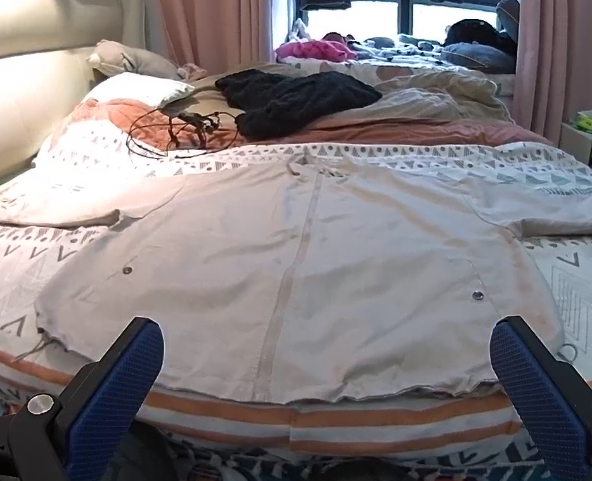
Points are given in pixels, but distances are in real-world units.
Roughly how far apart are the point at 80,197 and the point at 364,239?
2.305ft

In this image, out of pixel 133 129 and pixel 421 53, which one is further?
pixel 421 53

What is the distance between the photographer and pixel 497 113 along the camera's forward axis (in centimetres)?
135.2

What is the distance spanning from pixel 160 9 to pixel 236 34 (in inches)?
18.83

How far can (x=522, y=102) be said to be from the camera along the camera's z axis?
161.3 centimetres

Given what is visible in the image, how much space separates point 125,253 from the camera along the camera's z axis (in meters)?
0.587

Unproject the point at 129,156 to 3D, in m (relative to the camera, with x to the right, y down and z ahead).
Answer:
(-0.514, -0.248, 1.098)

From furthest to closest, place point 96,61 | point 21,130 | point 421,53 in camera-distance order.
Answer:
point 421,53
point 96,61
point 21,130

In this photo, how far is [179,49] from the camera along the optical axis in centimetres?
182.9

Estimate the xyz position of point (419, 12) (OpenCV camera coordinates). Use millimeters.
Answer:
(897, -1671, 2414)

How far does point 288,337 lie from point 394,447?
0.157 metres

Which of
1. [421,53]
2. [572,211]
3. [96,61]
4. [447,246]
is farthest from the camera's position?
[421,53]

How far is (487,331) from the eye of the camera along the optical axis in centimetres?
39.1

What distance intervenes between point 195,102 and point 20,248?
1.019 metres

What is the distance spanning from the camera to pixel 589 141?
1.339 metres

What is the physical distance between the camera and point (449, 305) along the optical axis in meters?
0.440

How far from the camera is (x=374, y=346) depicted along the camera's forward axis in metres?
0.381

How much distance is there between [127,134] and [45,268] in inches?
29.25

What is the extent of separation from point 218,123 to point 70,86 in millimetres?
751

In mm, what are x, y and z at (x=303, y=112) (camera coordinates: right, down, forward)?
(20, -409, 1202)

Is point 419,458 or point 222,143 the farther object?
point 222,143

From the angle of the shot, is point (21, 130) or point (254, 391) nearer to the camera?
point (254, 391)

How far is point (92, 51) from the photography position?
1466 millimetres
